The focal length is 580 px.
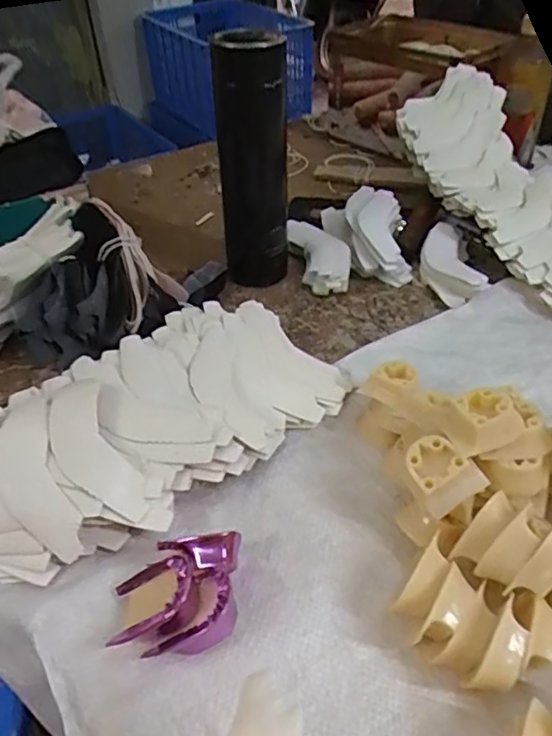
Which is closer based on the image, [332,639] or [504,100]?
[332,639]

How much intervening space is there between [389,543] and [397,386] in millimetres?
115

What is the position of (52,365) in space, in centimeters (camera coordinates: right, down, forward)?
(-19.4, -0.2, 50.7)

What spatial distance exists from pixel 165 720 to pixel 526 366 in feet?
1.272

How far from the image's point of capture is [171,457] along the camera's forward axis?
379 mm

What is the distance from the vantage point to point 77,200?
1.910ft

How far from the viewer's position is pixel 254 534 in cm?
37.0

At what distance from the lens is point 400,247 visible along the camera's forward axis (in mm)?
626

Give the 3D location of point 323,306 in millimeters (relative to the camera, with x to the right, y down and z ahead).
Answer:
(47, -61, 583)

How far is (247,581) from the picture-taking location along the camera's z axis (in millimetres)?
349

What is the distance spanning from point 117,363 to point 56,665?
195 millimetres

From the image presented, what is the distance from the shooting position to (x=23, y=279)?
0.521 meters

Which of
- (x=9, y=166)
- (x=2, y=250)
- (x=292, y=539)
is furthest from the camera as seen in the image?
(x=9, y=166)

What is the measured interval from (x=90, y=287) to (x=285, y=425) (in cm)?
22.2

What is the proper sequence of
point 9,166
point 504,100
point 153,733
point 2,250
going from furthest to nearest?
1. point 504,100
2. point 9,166
3. point 2,250
4. point 153,733

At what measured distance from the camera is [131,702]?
0.296m

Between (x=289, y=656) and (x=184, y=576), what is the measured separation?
71mm

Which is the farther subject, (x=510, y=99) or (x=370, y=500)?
(x=510, y=99)

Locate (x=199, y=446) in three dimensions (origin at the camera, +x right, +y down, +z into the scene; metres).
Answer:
(-0.050, 0.051, 0.379)

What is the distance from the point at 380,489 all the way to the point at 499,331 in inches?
8.85

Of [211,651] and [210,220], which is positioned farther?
[210,220]

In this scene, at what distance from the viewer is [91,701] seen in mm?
301

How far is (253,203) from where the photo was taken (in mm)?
588
